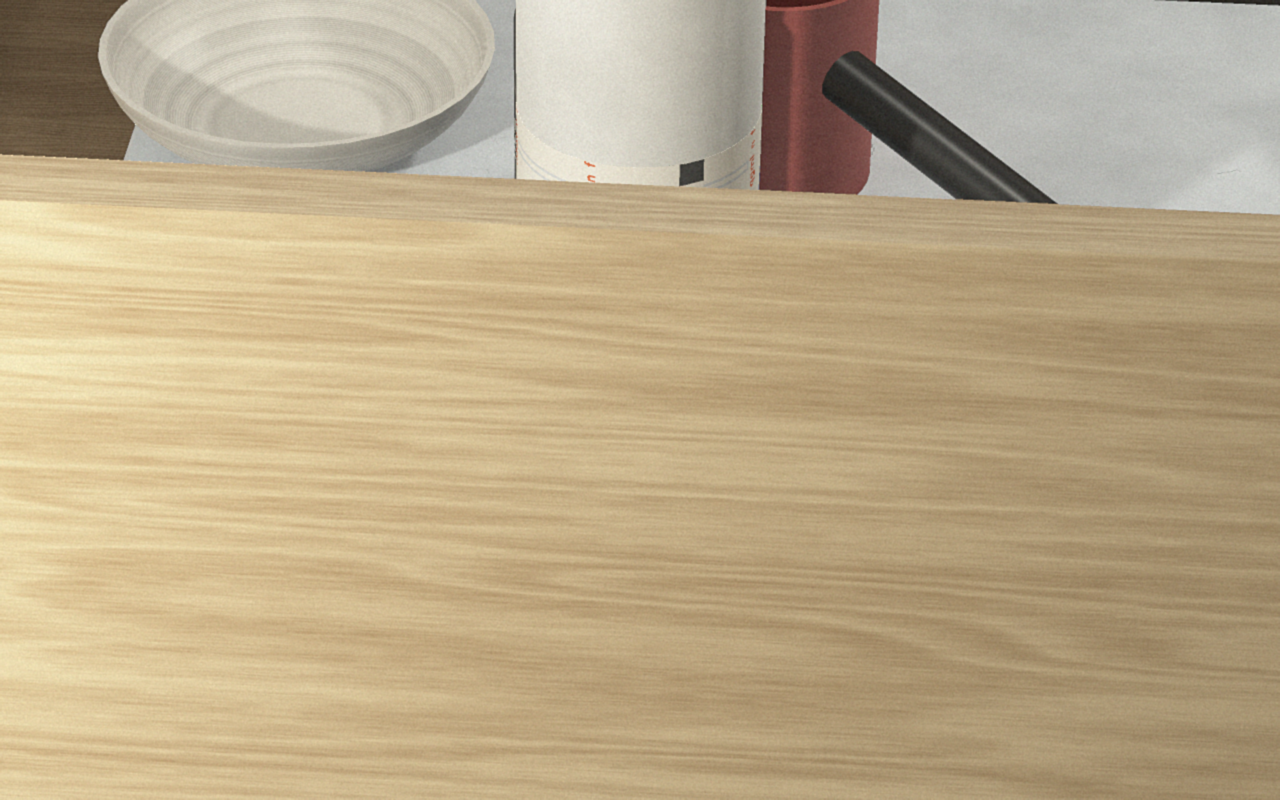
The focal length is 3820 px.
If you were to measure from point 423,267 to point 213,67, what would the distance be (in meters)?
0.80

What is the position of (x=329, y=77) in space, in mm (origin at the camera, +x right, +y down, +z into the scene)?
(-136, -141, 1678)

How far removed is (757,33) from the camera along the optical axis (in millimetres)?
1336

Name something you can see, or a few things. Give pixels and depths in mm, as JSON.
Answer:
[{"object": "bowl", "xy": [296, 77], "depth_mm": 1677}]

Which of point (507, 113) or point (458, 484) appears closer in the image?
point (458, 484)

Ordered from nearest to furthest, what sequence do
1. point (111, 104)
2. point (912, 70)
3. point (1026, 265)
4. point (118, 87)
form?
point (1026, 265), point (118, 87), point (912, 70), point (111, 104)

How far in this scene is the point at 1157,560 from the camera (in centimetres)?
92.9

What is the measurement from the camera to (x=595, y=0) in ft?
4.26

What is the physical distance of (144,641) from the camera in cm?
96.6

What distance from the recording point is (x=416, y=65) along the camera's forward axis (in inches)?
65.76

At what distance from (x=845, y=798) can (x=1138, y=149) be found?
71.6 centimetres

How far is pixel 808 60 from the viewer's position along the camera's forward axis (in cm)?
155.4

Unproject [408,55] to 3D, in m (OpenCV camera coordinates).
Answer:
(-0.101, -0.151, 1.675)

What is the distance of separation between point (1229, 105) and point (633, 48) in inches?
17.78

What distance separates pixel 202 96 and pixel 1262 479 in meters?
0.83

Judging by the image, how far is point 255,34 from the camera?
1687 millimetres

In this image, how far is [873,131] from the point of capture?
1451 mm

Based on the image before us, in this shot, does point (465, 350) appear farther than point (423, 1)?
No
